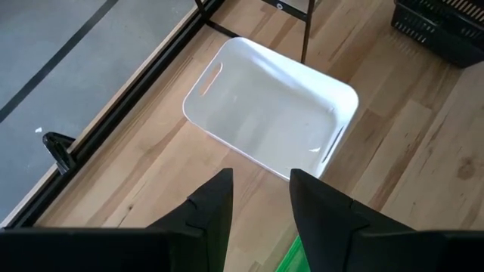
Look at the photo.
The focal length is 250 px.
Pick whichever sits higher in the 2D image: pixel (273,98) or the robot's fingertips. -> pixel (273,98)
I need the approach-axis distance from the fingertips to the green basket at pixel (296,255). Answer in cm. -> 15.8
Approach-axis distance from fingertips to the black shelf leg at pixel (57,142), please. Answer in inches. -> 10.7
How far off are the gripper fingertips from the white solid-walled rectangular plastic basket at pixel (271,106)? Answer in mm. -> 294
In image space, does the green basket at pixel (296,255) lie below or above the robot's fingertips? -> below
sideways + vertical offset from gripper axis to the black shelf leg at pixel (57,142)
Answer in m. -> left by 0.316; down by 0.087
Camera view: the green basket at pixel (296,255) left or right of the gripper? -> right
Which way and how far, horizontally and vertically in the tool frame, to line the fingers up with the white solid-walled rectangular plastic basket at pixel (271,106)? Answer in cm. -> right by 3.2; down by 3.2
